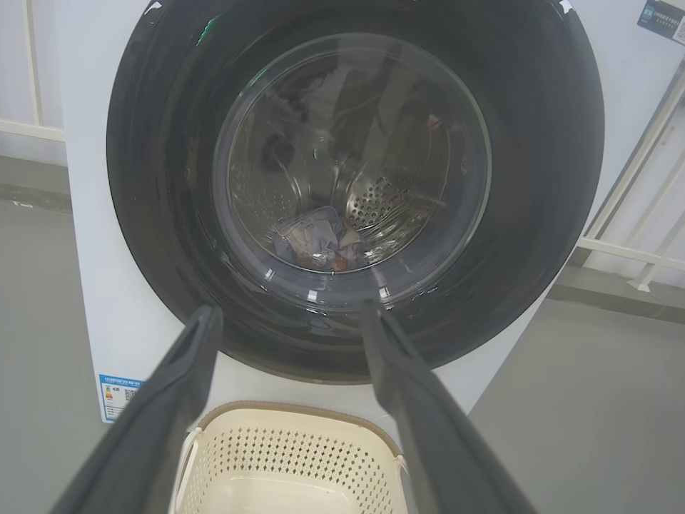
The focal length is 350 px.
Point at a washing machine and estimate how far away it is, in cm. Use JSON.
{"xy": [334, 150], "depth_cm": 37.1}
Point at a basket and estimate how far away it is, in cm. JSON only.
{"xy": [277, 457], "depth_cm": 51.8}
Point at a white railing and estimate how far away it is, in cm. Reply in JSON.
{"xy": [36, 127], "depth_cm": 95.4}
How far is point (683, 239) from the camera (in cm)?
126.0
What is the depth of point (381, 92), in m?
0.33
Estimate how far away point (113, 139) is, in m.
0.30
